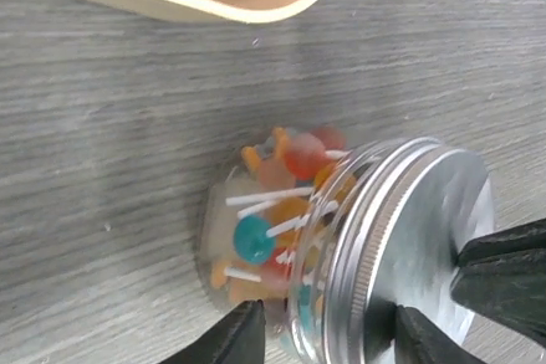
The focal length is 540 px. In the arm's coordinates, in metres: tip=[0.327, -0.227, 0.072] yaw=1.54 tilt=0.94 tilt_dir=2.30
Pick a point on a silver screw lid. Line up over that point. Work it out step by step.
Silver screw lid: at (412, 260)
Going straight down, the gripper lands at: (326, 315)
Offset right in the picture ≈ 0.018 m
Offset up in the picture ≈ 0.015 m
Picture right, in the arm's axes = (cos(yaw), sin(yaw)) = (cos(1.54), sin(1.54)) = (0.031, 1.000)
Picture up, in the arm's axes = (-sin(yaw), cos(yaw)) = (-1.000, 0.031)
Move = offset right * picture right + offset up * picture up = 0.018 * (0.031, 1.000) + 0.015 * (-1.000, 0.031) = (-0.014, 0.018) m
New position = tip + move = (0.327, -0.227) + (-0.014, 0.018) = (0.313, -0.209) m
Length of the move = sqrt((-0.014)^2 + 0.018^2) = 0.023 m
Lined up to begin with (within 0.02 m)? 0.023 >= 0.02, so no
